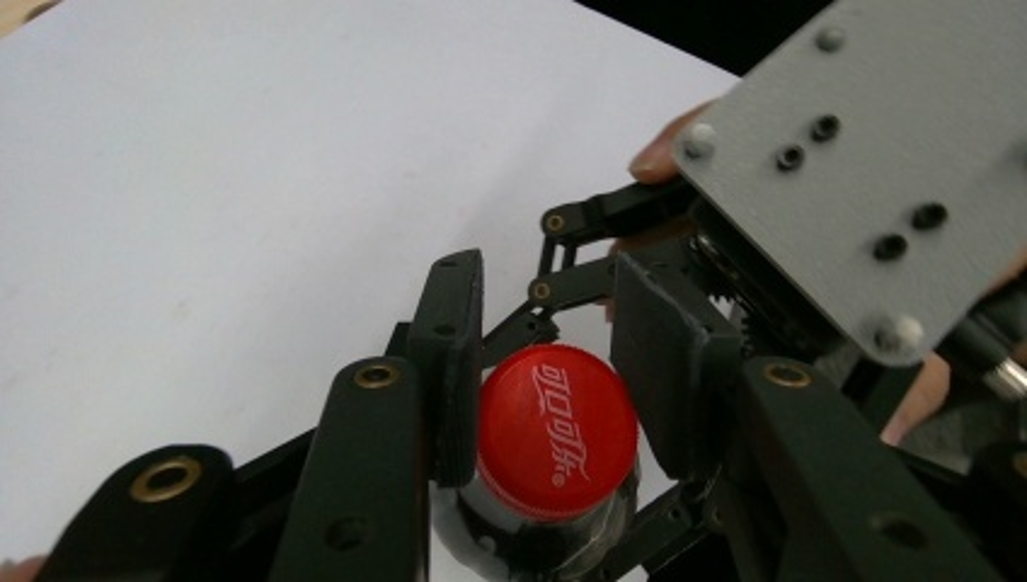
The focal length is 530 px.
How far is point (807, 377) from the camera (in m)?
0.074
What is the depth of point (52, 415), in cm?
24.2
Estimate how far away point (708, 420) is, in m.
0.084
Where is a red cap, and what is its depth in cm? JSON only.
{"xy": [558, 432], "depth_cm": 9.0}
